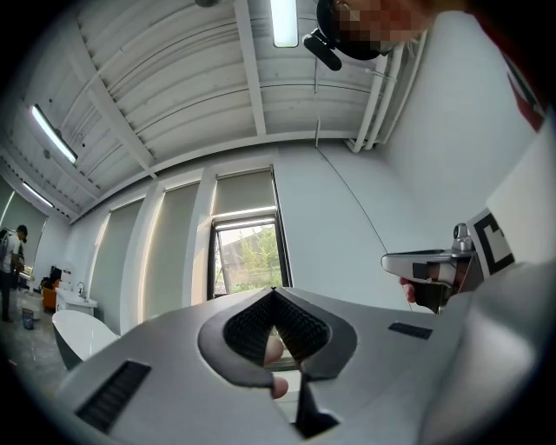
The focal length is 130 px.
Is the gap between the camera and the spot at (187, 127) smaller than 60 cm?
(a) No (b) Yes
a
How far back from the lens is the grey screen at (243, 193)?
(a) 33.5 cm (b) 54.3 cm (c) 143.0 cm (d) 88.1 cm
c
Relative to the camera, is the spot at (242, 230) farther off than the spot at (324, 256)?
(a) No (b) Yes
b
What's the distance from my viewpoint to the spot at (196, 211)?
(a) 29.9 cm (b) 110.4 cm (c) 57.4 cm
b
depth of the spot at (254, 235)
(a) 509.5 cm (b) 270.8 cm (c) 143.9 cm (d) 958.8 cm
c
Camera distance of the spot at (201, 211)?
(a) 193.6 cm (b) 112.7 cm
b
